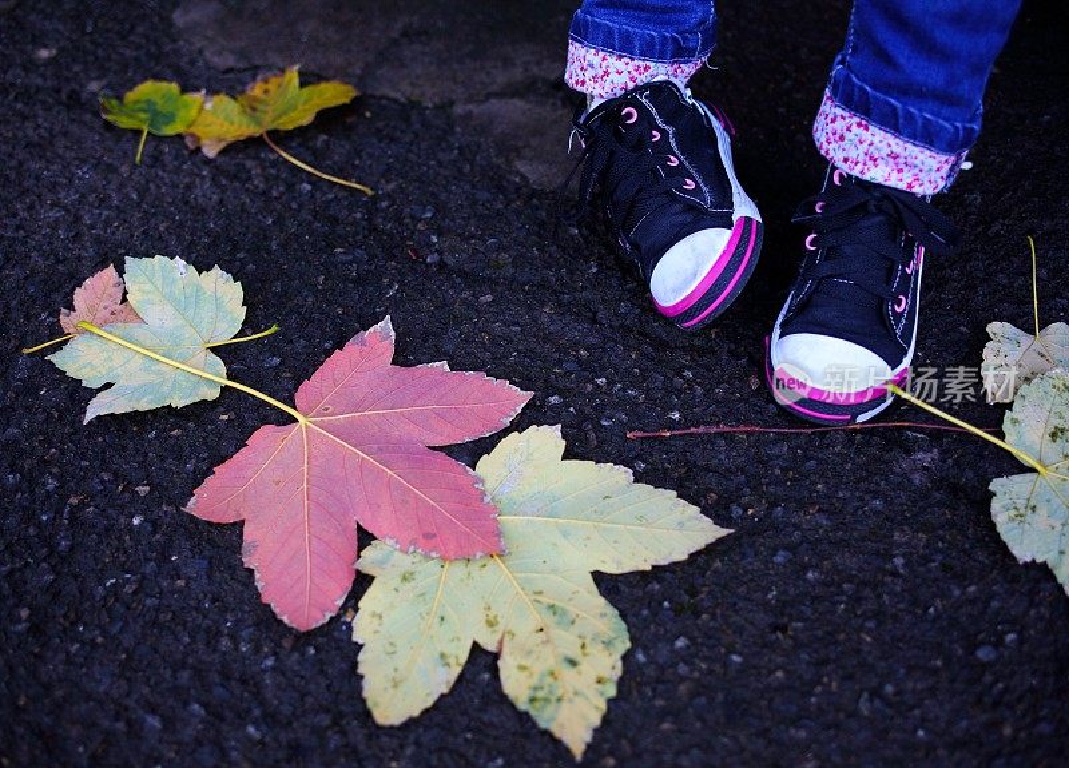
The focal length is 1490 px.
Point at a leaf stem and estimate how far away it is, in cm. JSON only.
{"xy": [790, 429], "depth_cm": 76.6}
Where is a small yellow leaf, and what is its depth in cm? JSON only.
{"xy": [524, 591], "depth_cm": 67.8}
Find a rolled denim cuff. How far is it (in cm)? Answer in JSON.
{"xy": [883, 150], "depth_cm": 76.0}
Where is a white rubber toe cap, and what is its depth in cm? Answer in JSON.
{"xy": [830, 362], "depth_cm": 75.4}
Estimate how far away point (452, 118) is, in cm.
94.8
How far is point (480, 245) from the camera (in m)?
0.863
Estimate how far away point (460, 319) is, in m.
0.819
